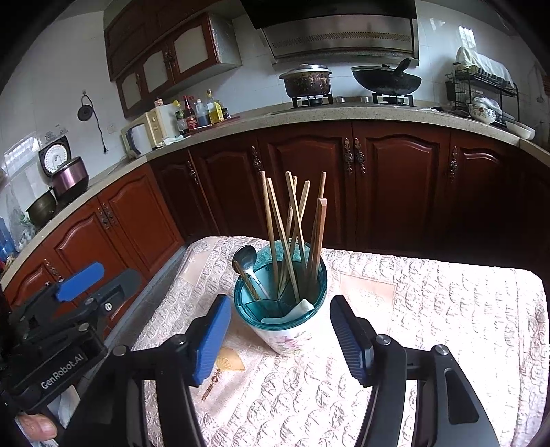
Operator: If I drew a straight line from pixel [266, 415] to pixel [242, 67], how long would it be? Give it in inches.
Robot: That's roughly 66 in.
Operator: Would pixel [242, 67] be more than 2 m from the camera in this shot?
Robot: nope
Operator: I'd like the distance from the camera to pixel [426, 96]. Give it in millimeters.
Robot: Its depth is about 797 mm.
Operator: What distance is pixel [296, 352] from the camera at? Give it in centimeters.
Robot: 28 cm, roughly.
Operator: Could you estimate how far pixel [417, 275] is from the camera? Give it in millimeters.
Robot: Its depth is about 303 mm.
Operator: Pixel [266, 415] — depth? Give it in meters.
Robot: Looks like 0.22 m.
